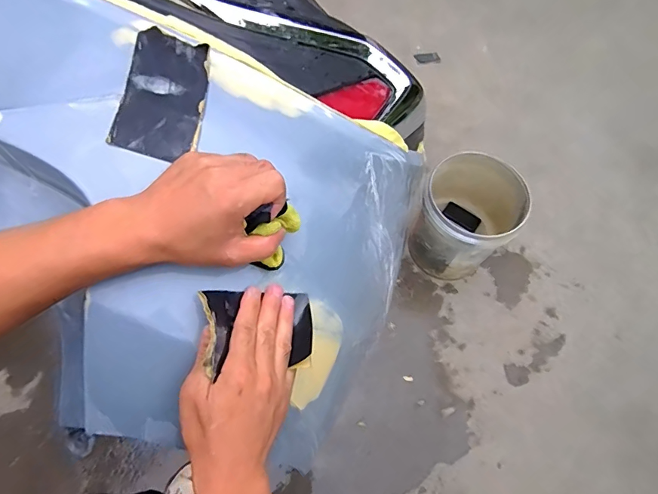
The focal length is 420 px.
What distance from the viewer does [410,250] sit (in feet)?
4.77

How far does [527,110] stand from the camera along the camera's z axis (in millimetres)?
1759

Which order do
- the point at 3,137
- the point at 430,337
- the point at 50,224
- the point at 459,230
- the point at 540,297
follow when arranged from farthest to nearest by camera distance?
1. the point at 540,297
2. the point at 430,337
3. the point at 459,230
4. the point at 3,137
5. the point at 50,224

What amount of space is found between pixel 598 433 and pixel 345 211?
1290 millimetres

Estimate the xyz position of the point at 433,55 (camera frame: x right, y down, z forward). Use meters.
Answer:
(0.480, -0.878, 1.946)

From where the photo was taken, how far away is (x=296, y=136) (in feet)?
1.39

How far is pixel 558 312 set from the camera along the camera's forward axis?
1428 millimetres

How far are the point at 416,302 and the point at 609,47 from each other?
1.25 m

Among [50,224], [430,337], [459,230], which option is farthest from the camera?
[430,337]

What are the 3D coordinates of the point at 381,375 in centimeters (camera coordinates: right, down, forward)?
(16.0, 39.0, 129.3)

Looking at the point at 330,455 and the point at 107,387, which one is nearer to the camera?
the point at 107,387

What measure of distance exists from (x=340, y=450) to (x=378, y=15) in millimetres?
1953

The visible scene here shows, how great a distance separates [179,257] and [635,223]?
64.67 inches

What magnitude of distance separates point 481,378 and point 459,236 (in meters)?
0.46

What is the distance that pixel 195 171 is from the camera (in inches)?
12.75

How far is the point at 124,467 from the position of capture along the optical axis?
116.8cm

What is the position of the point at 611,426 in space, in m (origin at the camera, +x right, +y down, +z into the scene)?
(0.851, 0.540, 1.276)

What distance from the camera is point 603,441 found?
1271mm

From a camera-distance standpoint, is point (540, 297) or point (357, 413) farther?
point (540, 297)

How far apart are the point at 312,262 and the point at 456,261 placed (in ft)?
3.04

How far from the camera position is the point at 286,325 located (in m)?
0.38

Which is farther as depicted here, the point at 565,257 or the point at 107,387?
the point at 565,257

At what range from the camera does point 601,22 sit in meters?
1.67
